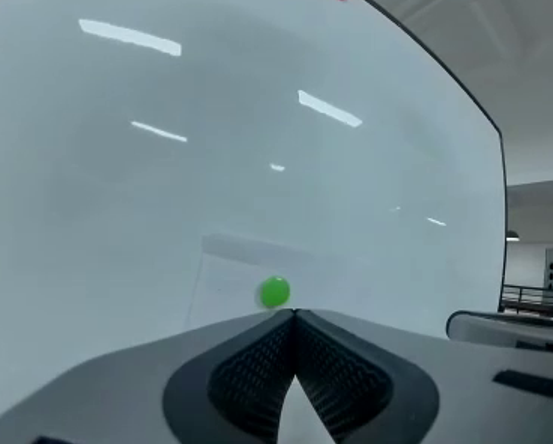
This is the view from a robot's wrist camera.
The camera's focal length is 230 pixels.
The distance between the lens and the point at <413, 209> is 0.303 metres.
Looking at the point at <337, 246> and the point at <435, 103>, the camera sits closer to the point at <337, 246>.
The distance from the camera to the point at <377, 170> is 0.275 metres.
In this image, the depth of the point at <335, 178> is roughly 0.250 metres.
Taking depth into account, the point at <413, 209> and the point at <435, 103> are 0.241 metres apart.
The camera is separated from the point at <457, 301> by 0.357 metres.
